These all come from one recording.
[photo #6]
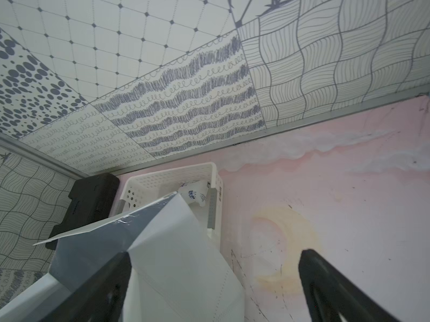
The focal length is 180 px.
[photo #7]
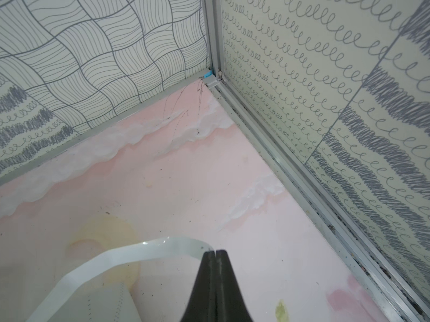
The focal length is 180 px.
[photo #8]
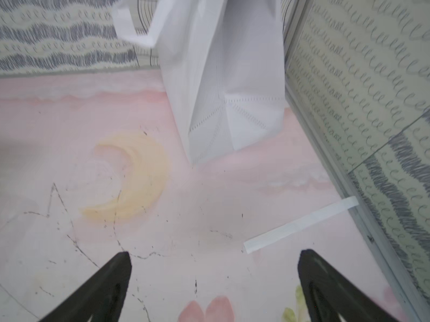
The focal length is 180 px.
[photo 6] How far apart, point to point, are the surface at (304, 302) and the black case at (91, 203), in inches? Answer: around 24.6 inches
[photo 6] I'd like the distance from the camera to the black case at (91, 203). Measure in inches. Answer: around 23.0 inches
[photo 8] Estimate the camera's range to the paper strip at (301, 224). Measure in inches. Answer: around 10.7 inches
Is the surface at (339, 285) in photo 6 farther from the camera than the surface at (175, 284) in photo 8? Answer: no
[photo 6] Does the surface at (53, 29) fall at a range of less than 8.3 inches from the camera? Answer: no
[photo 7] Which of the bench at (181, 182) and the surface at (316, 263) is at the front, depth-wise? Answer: the surface at (316, 263)
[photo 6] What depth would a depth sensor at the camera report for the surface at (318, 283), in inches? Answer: around 3.2 inches
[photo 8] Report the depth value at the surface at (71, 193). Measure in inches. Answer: around 10.7 inches
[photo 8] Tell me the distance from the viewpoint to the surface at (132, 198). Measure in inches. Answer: around 10.8 inches
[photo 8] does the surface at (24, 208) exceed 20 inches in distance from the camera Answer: no
